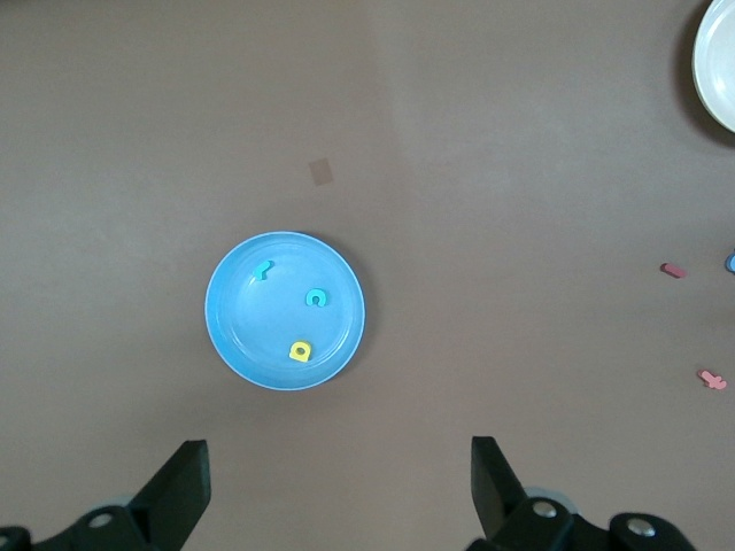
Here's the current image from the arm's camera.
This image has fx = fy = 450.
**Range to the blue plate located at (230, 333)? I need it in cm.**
56.4 cm

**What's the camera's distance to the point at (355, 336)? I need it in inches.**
21.5 in

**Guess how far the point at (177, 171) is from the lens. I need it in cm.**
55.2 cm

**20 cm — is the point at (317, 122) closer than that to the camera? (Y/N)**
N

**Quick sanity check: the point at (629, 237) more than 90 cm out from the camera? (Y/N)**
N

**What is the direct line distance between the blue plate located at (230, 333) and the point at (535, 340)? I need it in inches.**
15.2 in

